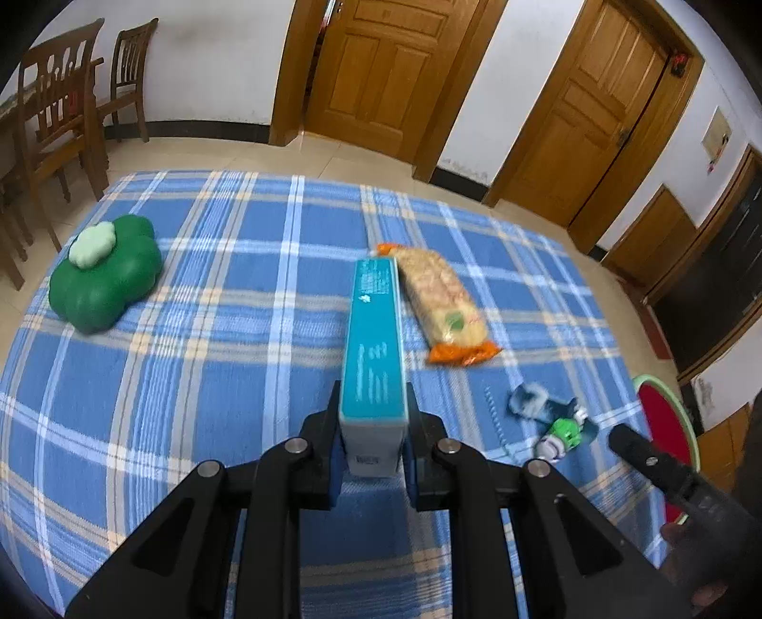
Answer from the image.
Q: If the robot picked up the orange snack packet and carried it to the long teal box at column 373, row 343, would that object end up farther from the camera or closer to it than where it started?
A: Closer.
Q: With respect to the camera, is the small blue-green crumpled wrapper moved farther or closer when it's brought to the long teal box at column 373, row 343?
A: Closer.
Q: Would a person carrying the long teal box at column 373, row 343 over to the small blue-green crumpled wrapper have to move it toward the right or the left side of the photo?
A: Right.
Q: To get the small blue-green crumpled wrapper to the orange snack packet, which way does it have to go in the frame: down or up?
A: Up.
